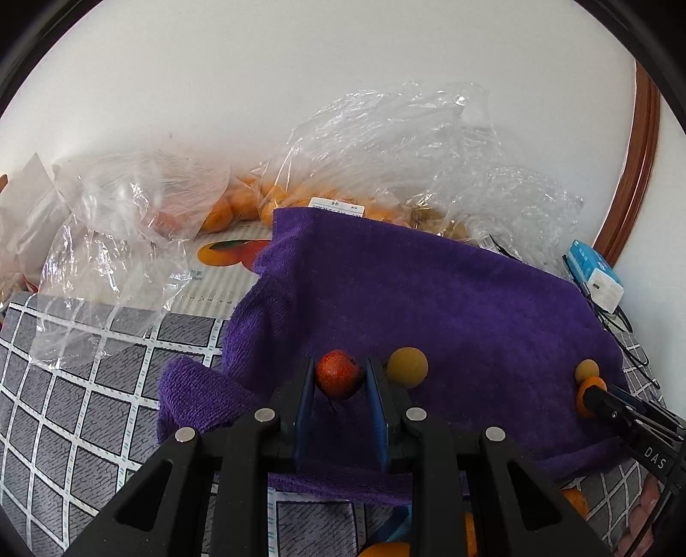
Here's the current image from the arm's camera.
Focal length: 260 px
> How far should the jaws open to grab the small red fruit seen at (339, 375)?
0.020 meters
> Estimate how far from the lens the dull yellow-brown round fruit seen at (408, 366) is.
0.138 meters
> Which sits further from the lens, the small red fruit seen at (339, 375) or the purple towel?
the purple towel
